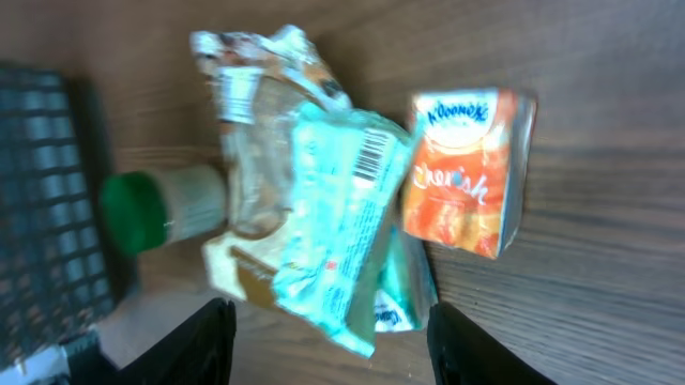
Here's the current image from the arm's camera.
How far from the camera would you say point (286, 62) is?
Roughly 21.7 centimetres
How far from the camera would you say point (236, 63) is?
Roughly 24.8 centimetres
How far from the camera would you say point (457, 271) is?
Roughly 20.1 centimetres
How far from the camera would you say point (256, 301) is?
Roughly 28.4 centimetres
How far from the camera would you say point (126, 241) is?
Roughly 28.1 centimetres
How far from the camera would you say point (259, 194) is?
Roughly 26.0 centimetres
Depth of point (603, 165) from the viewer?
Roughly 15.0 centimetres
